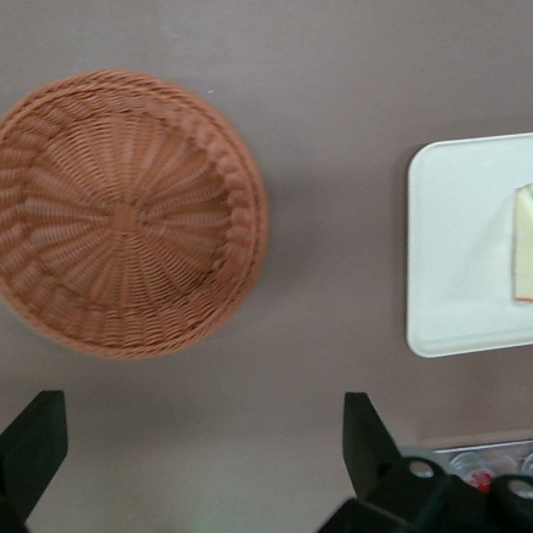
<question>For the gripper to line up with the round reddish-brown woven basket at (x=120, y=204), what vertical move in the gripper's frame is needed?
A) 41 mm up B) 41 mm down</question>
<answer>A) 41 mm up</answer>
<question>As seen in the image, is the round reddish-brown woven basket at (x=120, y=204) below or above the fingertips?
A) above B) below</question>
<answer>A) above</answer>
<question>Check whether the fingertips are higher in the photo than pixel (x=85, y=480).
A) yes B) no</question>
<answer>A) yes</answer>
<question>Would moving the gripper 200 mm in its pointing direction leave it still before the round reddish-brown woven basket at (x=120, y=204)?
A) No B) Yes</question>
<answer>B) Yes</answer>
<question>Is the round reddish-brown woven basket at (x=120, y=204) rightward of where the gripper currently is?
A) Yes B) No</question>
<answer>B) No</answer>
